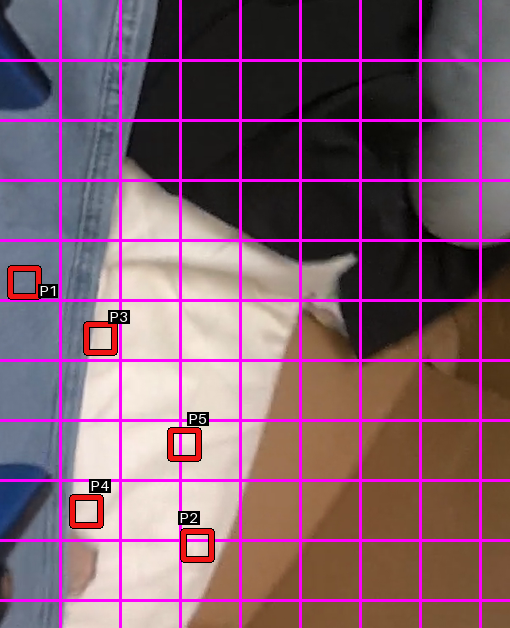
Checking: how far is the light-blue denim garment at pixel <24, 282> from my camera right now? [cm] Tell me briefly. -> Close to 32.0 cm.
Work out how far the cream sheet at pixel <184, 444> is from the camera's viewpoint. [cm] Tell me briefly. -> That's 40.4 cm.
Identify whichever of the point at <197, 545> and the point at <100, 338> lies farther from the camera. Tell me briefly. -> The point at <197, 545> lies farther out.
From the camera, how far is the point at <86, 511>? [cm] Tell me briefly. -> 37.3 cm.
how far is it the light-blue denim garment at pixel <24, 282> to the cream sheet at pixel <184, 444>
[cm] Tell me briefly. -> Around 15.6 cm.
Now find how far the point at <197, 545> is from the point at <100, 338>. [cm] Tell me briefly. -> ~17.7 cm
